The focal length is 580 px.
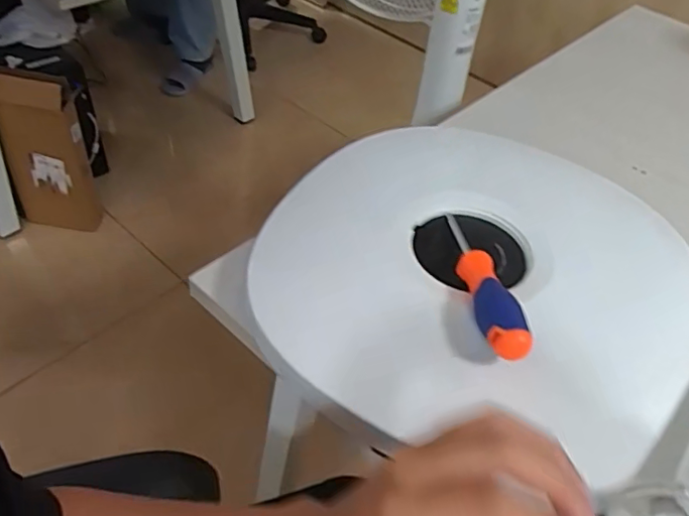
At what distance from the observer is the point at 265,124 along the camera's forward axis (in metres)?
1.981

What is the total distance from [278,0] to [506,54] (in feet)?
3.189

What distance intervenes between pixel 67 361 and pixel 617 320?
1166mm

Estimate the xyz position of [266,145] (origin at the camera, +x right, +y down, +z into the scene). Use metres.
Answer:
(-0.260, -0.376, 1.934)

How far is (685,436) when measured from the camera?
15.80 inches

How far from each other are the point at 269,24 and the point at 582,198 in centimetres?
197.8

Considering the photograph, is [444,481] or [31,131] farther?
[31,131]

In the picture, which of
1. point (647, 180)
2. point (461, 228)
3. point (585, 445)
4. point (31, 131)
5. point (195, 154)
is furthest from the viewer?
point (195, 154)

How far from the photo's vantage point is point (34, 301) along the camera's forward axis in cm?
133.6

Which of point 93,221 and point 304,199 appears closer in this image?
point 304,199

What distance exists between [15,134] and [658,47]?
126.7 cm

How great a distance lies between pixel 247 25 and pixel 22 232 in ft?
4.124

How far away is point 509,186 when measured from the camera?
0.577 m

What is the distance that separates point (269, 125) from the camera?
199.2 centimetres

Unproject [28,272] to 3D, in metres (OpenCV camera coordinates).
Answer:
(-0.752, 0.035, 1.371)

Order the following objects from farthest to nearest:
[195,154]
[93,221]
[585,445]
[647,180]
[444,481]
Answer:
[195,154]
[93,221]
[647,180]
[585,445]
[444,481]

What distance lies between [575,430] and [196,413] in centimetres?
100.5

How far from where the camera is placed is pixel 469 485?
0.236 m

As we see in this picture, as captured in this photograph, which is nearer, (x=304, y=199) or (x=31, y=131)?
(x=304, y=199)

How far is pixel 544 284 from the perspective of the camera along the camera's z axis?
0.494 metres

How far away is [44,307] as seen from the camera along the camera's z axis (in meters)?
1.335

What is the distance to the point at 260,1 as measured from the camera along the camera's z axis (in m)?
2.304

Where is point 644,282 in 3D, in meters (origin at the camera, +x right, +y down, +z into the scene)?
(0.269, 0.022, 0.518)
